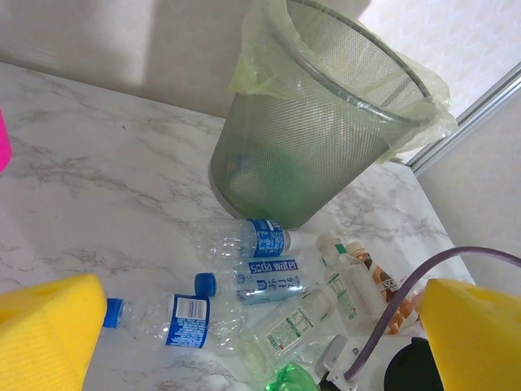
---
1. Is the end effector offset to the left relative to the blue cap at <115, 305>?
no
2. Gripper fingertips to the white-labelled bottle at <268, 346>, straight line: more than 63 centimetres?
no
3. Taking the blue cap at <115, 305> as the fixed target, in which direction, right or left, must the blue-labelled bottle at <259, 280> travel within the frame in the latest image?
left
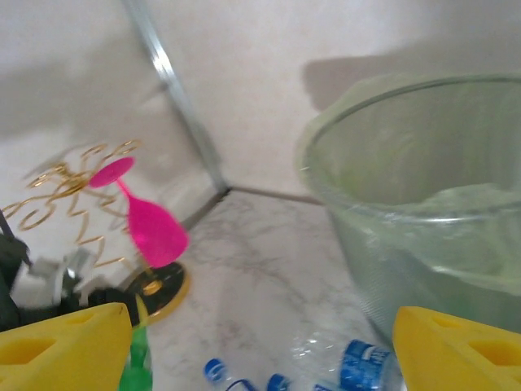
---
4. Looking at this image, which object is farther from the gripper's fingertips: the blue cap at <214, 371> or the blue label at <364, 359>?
the blue cap
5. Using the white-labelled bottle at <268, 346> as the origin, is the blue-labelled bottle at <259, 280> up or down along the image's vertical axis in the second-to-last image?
up
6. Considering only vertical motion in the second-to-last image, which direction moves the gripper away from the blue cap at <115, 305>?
up
